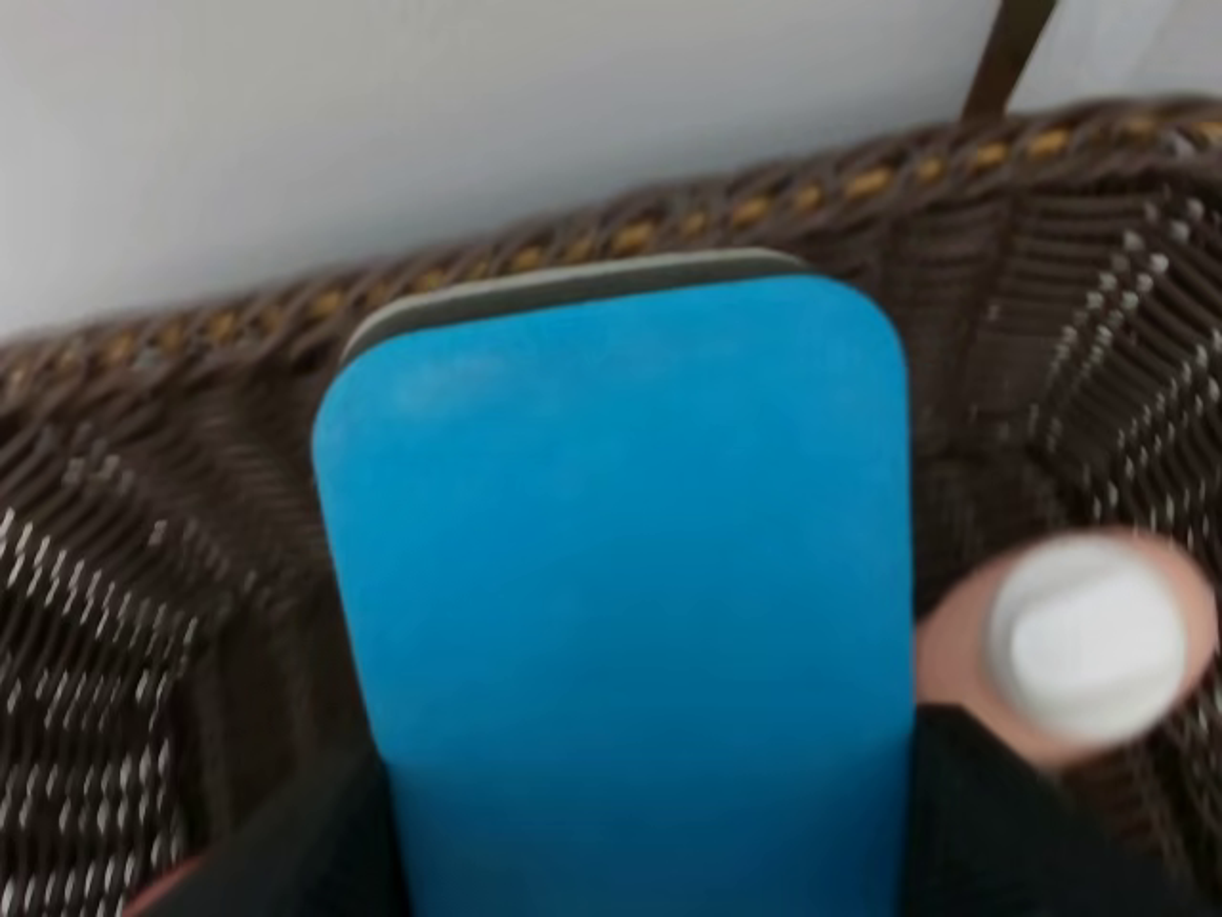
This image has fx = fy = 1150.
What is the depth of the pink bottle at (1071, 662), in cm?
16.4
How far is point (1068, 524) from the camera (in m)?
0.276
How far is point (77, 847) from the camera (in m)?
0.253
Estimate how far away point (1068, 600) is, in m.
0.167
